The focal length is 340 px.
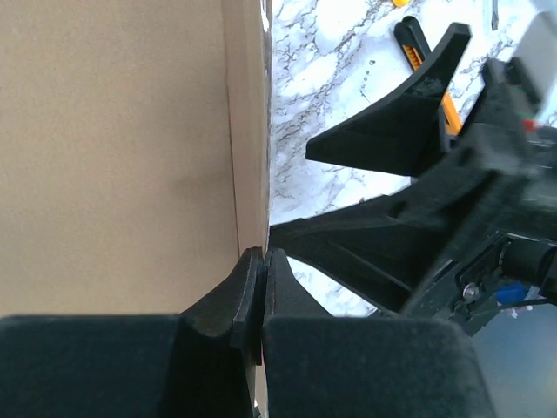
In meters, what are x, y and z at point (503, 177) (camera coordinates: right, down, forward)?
(0.069, -0.011, 0.104)

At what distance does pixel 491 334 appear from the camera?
21.14 inches

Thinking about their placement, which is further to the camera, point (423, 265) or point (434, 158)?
point (434, 158)

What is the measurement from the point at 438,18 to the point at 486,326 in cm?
44.9

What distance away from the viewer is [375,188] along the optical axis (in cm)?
40.7

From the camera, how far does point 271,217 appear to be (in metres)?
0.364

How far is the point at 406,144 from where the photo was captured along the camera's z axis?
232 millimetres

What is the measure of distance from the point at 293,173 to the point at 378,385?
340 mm

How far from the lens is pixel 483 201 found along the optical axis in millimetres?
112

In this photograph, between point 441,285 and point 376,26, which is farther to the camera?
point 441,285

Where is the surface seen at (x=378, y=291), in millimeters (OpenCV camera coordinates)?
(50, 40, 176)

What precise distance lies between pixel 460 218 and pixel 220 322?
98 mm

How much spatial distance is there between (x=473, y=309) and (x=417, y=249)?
438 mm

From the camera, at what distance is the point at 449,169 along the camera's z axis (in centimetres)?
12.2

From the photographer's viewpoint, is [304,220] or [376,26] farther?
[376,26]

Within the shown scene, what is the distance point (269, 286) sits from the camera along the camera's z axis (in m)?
0.099

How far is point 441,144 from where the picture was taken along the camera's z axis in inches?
7.84

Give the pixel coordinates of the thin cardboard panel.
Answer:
[122, 148]
